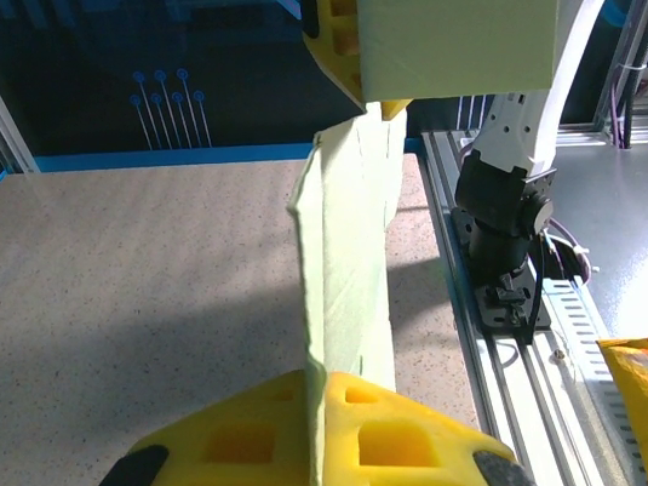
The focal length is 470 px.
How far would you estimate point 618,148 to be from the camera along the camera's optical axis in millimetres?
725

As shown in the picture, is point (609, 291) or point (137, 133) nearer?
point (609, 291)

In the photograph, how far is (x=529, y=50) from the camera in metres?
0.105

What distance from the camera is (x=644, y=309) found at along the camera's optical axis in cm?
50.1

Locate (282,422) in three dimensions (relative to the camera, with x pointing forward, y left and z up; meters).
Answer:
(0.071, 0.006, -0.027)

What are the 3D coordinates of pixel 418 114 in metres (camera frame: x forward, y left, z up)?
(0.779, -0.156, 0.213)

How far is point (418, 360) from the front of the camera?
0.474 m

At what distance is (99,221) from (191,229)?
0.485 ft

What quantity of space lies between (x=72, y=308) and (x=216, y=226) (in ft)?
0.676

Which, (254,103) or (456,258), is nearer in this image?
(456,258)

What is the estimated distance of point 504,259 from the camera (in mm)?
509

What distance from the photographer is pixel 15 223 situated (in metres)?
0.687

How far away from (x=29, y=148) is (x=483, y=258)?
2.671ft

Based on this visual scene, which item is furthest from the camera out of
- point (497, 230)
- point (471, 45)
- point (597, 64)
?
point (597, 64)

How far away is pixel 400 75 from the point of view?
11.6cm

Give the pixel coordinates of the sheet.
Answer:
[349,252]

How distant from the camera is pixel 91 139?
2.729ft

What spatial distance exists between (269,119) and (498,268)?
46.0 cm
